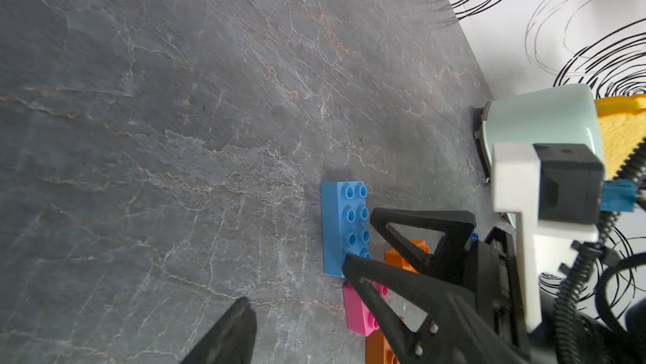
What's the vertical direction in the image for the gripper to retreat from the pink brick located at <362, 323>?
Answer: Up.
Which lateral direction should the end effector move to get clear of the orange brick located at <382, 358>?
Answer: Left.
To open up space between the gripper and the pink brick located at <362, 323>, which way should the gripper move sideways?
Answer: Left.
